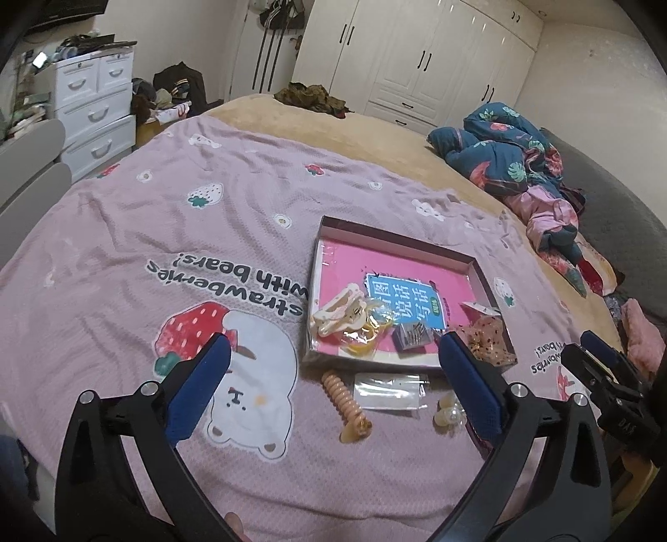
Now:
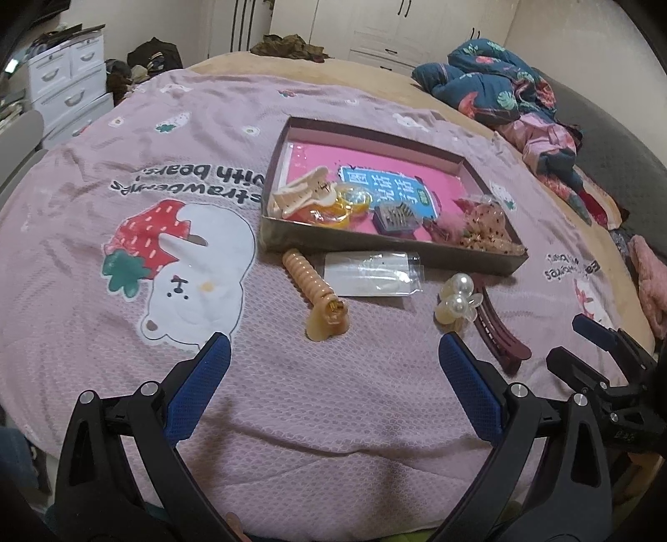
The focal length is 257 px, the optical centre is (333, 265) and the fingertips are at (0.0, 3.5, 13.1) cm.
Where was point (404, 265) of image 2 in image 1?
[415, 386]
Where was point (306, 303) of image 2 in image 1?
[342, 418]
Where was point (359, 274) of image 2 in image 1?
[381, 392]
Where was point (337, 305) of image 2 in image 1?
[366, 423]
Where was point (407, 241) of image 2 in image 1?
[419, 364]
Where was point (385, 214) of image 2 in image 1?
[403, 334]
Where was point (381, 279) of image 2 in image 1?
[397, 397]
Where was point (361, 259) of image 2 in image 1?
[383, 380]
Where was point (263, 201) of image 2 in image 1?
[304, 321]
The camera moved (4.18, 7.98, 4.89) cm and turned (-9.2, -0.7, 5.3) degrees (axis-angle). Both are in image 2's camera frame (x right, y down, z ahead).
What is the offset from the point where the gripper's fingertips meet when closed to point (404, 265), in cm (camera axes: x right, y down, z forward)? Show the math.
Match in image 1: (415, 386)
Lens distortion: too large to triangulate
Depth by eye ≈ 21.1 cm
Right of the camera ≈ 6.0 cm
Down from the camera ≈ 0.0 cm
Offset = (right, down, depth) - fingertips = (6.0, 0.0, 21.1) - (0.0, 3.5, 13.1) = (6.0, -3.5, 8.0) cm
Between the fingers? no
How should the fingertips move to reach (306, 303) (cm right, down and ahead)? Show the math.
Match in image 1: (342, 418)
Lens distortion: too large to triangulate
Depth by eye ≈ 19.2 cm
Right of the camera = (x - centre x) · depth / focal length = (306 - 333) · 19.2 / 257 = -2.0 cm
Down from the camera = (y - centre y) · depth / focal length = (303 - 265) · 19.2 / 257 = 2.8 cm
Offset = (right, down, depth) - fingertips = (-2.0, 2.8, 19.2) - (0.0, 3.5, 13.1) = (-2.0, -0.7, 6.1) cm
Between the fingers? no
